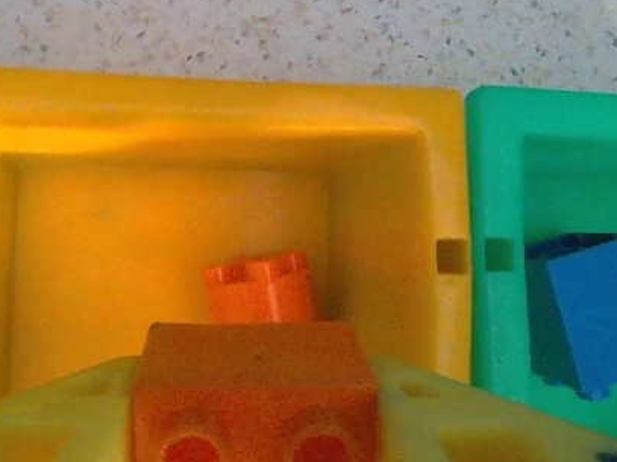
- If the blue block at (x=602, y=309) slid into the orange brick at (x=253, y=394), which way would the orange brick at (x=253, y=394) get knocked from the camera's view, right or left?
- left
- Someone sees this photo directly on a screen. Which half, left or right, should they look at to find the blue block at (x=602, y=309)?
- right
- A laser rangefinder at the camera fires one pulse that strikes both the orange brick at (x=253, y=394) and the blue block at (x=602, y=309). Does the reflection off the orange brick at (x=253, y=394) come back later?
- no
- If a robot cleared objects in order of distance from the camera, nearest first, would the blue block at (x=602, y=309) be cleared before the orange brick at (x=253, y=394)?
- no
